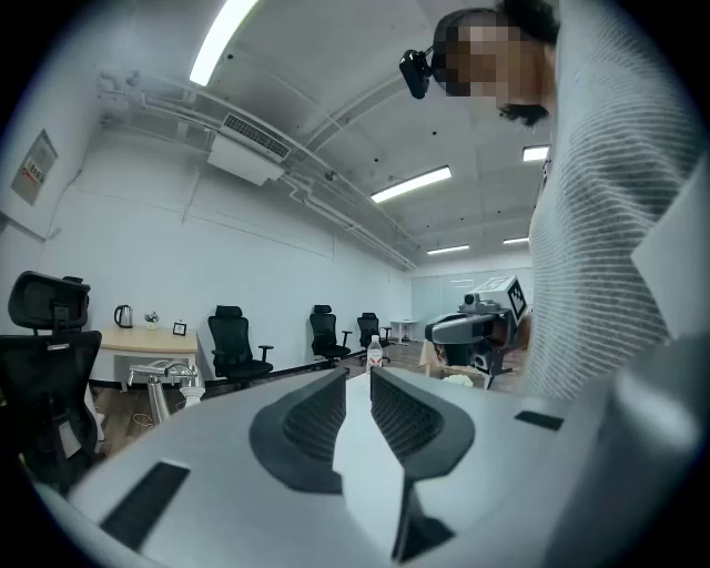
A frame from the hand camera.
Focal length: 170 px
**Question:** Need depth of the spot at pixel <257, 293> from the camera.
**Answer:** That's 2.11 meters.

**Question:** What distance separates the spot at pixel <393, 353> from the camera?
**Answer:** Around 3.71 meters.

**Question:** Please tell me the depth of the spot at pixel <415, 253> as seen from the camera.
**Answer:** Estimated at 5.47 meters.

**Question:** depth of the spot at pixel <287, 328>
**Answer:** About 2.37 meters.

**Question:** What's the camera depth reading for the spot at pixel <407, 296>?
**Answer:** Roughly 5.21 meters.

